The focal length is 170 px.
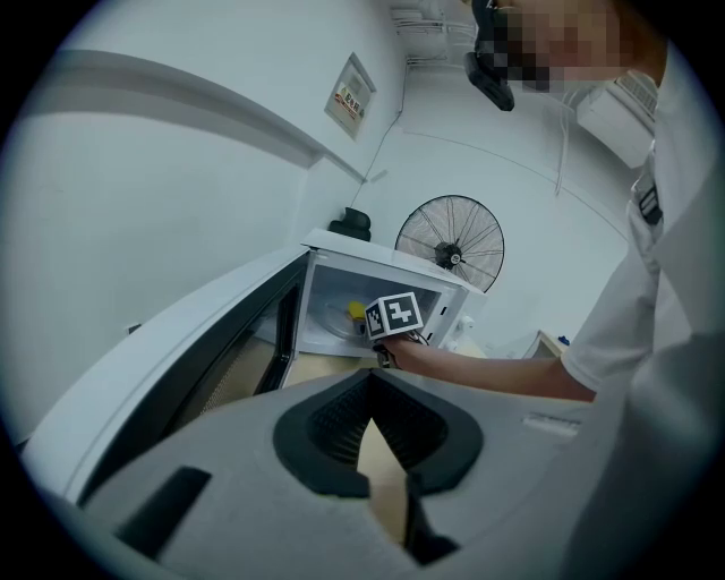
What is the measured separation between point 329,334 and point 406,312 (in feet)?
0.677

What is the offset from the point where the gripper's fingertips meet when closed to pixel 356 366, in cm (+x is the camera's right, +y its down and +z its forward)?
(-3.3, 13.8, 28.1)

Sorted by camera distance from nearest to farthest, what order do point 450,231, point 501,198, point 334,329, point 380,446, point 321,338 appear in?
point 380,446, point 321,338, point 334,329, point 450,231, point 501,198

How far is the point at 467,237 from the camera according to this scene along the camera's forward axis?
1025 millimetres

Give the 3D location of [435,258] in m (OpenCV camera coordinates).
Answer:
(0.478, -0.199, 1.133)

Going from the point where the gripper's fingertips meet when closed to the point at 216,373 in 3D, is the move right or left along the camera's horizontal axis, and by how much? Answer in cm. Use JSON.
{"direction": "left", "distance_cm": 10.0}

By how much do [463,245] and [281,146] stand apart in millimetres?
1330

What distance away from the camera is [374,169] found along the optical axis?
1530 millimetres

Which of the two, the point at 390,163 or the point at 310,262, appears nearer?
the point at 310,262

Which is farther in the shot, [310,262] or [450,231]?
[450,231]

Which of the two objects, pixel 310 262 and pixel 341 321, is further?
pixel 341 321

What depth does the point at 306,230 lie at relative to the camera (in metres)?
1.280

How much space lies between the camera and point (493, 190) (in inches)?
47.63

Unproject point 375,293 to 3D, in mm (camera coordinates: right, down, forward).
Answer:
(33, 24, 637)

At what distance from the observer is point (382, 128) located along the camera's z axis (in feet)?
4.341

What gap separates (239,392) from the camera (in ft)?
0.445

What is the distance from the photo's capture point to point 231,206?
2.421 feet

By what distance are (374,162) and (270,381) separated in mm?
1923

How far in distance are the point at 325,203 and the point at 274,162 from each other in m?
0.522

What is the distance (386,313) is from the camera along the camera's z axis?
27.6 centimetres

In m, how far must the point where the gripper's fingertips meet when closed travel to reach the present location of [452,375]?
0.196

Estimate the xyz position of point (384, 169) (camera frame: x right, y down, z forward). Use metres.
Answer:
(0.180, -1.193, 1.522)

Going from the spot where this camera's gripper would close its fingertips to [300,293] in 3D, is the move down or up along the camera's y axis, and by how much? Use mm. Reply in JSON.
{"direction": "up", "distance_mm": 43}

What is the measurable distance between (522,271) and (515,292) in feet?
0.690

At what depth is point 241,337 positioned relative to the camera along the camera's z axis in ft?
0.334

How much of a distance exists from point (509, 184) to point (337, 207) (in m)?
1.589

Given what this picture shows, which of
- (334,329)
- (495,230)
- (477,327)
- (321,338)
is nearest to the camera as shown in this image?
(321,338)
